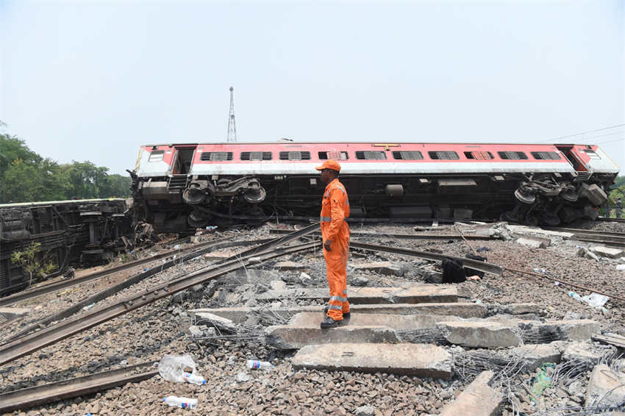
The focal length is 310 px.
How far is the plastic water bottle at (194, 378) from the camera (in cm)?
249.4
